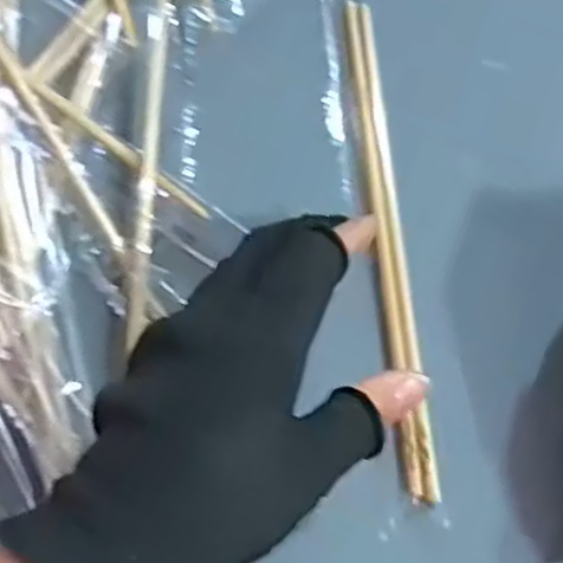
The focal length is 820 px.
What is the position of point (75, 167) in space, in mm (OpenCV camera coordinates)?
(-95, -54, 390)

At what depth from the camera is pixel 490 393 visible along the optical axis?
36.4 centimetres

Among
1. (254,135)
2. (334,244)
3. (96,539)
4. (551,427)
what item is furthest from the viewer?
(254,135)

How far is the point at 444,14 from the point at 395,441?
0.214 meters

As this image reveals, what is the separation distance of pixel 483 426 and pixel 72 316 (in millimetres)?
188

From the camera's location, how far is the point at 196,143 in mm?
388

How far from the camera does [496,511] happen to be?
0.351 m

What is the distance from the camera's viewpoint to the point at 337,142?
1.292ft

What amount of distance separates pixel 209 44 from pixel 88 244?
110 mm

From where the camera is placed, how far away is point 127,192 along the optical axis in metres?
0.396

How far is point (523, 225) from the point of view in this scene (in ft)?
1.252

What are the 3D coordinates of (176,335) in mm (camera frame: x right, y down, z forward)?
(-34, 17, 283)

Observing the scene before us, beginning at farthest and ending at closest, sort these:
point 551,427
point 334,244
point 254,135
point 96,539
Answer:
point 254,135 > point 551,427 > point 334,244 > point 96,539

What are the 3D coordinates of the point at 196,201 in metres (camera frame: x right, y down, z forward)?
(-0.039, -0.038, 0.389)

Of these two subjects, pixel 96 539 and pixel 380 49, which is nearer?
pixel 96 539

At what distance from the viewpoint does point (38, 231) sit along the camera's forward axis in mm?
394

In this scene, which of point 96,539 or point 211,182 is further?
point 211,182

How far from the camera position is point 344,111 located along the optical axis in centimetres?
39.5

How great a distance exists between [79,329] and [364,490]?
14.4 cm

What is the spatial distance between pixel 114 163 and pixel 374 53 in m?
0.139

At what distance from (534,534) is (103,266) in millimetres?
220

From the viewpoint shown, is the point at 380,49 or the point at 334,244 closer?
the point at 334,244

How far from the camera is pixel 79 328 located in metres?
0.385
